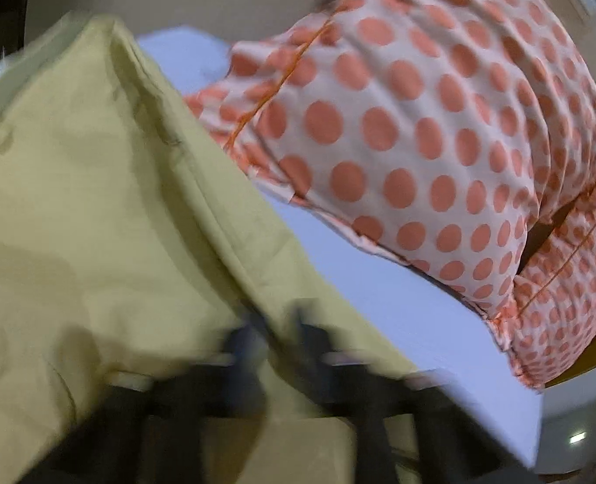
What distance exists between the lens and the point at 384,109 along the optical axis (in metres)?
0.160

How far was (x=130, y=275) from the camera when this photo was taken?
0.100 m

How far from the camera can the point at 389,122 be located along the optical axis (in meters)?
0.163

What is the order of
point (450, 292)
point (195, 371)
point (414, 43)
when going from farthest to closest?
point (450, 292) → point (414, 43) → point (195, 371)

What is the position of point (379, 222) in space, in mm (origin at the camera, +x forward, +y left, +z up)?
(200, -62, 15)

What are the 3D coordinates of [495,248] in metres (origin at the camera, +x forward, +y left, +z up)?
(0.221, -0.204, -0.006)

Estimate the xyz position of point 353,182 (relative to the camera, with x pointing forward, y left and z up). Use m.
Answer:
(0.183, -0.039, 0.041)

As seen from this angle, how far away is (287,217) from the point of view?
18.2 centimetres

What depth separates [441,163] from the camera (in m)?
0.175

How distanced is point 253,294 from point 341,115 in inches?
5.02

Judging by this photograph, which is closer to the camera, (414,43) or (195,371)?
(195,371)

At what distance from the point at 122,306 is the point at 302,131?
152 mm

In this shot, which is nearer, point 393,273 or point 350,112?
point 350,112

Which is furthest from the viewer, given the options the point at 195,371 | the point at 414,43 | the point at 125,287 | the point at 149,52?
the point at 149,52

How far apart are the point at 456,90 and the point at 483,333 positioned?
1.000 ft

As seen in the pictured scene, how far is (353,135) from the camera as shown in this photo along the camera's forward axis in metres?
0.168

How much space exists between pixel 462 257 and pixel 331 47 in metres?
0.213

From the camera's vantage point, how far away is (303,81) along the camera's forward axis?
16.5 cm

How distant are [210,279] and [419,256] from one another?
18.0 cm

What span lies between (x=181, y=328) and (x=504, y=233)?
0.291m

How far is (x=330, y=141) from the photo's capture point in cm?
17.2

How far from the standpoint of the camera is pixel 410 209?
0.191 metres

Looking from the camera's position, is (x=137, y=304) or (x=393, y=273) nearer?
(x=137, y=304)
